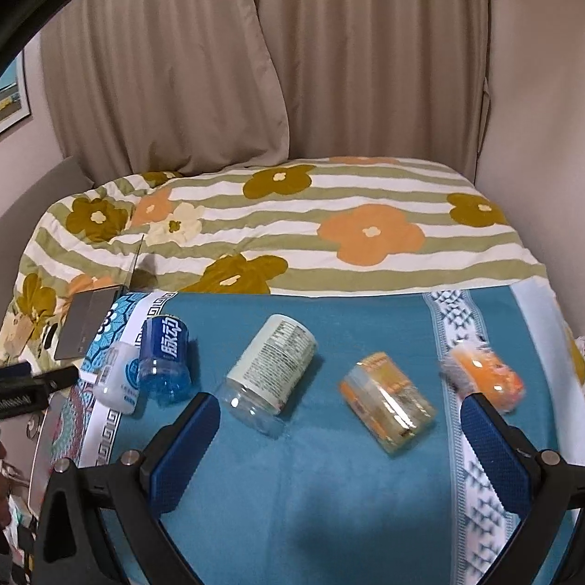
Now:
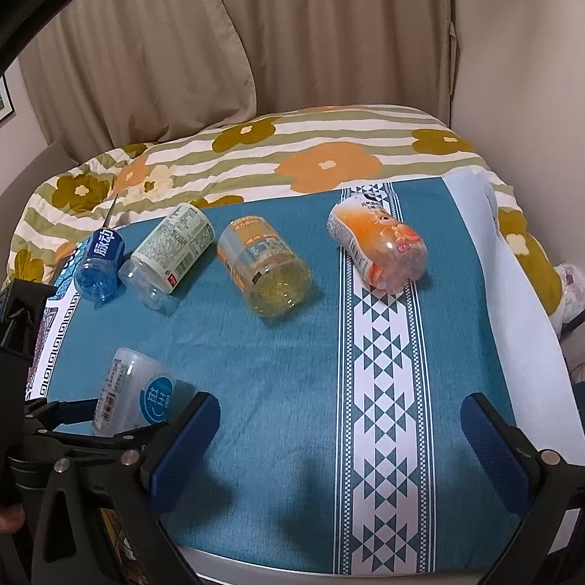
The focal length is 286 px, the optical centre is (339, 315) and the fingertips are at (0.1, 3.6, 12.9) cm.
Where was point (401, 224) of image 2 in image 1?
[509, 369]
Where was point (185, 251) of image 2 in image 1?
[296, 376]
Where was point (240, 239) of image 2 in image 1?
[378, 385]
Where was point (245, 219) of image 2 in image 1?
[375, 357]
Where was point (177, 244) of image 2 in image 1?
[288, 370]
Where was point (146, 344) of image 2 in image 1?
[252, 464]
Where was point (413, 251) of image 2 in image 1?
[518, 396]
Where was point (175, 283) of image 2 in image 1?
[283, 407]
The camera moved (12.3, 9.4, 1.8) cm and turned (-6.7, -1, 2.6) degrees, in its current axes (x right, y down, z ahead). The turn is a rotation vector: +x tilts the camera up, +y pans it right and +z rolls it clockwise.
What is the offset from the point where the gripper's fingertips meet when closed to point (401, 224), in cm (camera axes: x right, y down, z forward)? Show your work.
Same point in image 1: (509, 369)
Lens distortion: too large to triangulate
Estimated depth ≈ 22.2 cm
Right of the camera ≈ 5.1 cm
Down from the camera ≈ -7.5 cm
From the fingertips = (right, down, depth) - fingertips = (5.1, -7.5, 22.2) - (0.1, 3.6, 12.9) = (5.0, -11.1, 9.3) cm
Between the fingers? no
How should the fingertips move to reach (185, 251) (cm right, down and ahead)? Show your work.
Same point in image 1: (296, 376)
Lens distortion: too large to triangulate
Estimated depth ≈ 25.9 cm
Right of the camera ≈ -15.8 cm
Down from the camera ≈ -6.6 cm
From the fingertips = (right, down, depth) - fingertips = (-15.8, -6.6, 25.9) - (0.1, 3.6, 12.9) = (-15.9, -10.2, 13.0) cm
Between the fingers? no
